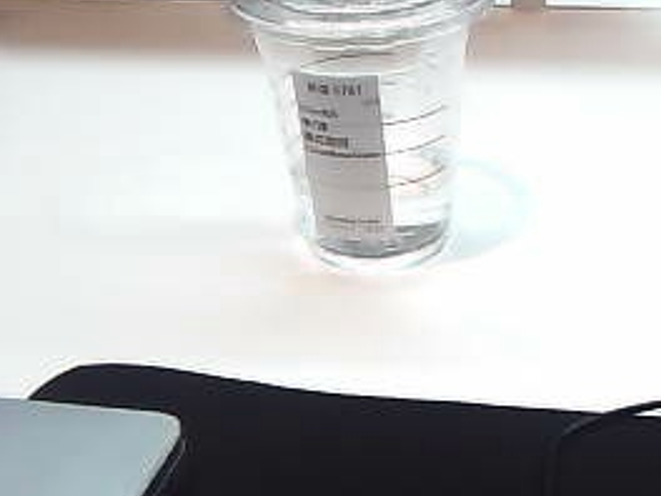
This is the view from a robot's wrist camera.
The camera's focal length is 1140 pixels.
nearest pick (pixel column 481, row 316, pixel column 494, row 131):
pixel column 481, row 316
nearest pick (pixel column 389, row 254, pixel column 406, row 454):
pixel column 406, row 454
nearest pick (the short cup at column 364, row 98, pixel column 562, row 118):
the short cup at column 364, row 98
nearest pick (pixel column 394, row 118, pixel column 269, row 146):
pixel column 394, row 118
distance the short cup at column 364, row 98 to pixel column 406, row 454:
13.0 cm
